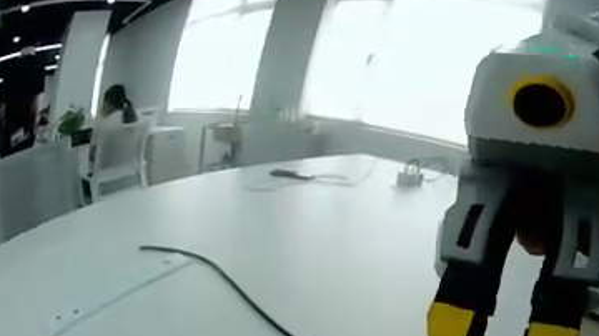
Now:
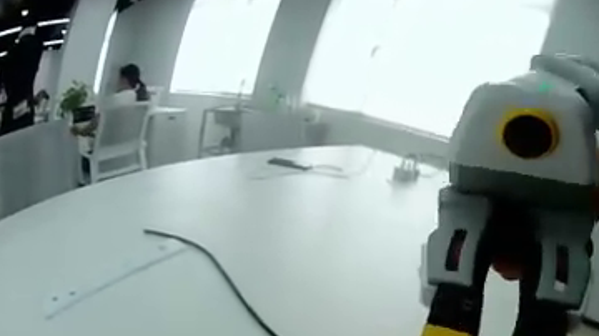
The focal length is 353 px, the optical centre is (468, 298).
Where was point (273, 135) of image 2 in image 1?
[274, 148]
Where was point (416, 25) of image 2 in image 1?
[410, 31]
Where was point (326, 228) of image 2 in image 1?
[333, 235]
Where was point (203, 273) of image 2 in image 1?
[210, 285]
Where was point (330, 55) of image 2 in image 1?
[326, 66]
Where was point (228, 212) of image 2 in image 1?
[233, 224]
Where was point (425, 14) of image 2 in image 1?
[418, 19]
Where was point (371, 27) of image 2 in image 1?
[365, 35]
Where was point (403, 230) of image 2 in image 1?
[410, 232]
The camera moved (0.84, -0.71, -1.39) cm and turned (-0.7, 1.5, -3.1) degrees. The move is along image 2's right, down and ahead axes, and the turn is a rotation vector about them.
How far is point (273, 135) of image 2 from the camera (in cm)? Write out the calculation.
Same point in image 1: (274, 148)
Lens distortion: too large to triangulate
Depth by eye ≈ 147.8 cm
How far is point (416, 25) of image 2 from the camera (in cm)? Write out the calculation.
Same point in image 1: (410, 31)
Lens distortion: too large to triangulate
Depth by eye ≈ 217.9 cm
